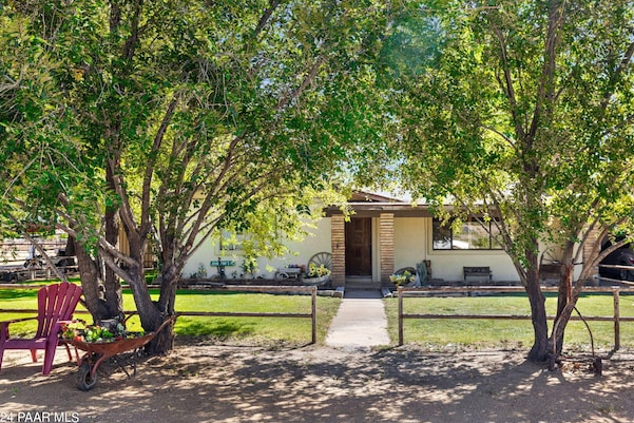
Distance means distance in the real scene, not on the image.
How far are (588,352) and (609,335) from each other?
159 cm

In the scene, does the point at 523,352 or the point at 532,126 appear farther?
the point at 523,352

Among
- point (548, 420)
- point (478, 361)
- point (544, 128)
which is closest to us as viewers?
point (548, 420)

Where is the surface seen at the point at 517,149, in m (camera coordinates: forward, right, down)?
(7.22, 2.58, -0.80)

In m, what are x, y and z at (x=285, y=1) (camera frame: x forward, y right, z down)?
(6.70, -0.38, -2.51)

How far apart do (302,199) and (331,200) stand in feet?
6.48

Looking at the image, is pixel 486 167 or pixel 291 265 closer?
pixel 486 167

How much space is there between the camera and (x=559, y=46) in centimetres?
696

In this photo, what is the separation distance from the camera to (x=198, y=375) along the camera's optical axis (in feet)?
24.3

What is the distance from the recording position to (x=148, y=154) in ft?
23.2

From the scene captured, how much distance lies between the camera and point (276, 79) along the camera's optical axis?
6515 millimetres

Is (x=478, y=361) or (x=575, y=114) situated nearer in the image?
(x=575, y=114)

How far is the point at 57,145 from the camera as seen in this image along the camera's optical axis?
4.81 metres

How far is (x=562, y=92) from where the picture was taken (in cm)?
721

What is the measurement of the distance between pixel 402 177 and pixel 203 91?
12.2 feet

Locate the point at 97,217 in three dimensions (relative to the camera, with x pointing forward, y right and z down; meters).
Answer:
(5.43, -2.14, 0.06)

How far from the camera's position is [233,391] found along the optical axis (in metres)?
6.65

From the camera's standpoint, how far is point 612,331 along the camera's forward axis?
399 inches

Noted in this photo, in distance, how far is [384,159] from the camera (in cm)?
814

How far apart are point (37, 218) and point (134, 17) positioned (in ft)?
8.49

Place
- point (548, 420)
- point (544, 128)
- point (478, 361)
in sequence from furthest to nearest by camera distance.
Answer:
point (478, 361)
point (544, 128)
point (548, 420)

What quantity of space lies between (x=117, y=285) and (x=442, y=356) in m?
5.01

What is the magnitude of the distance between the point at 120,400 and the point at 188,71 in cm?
371
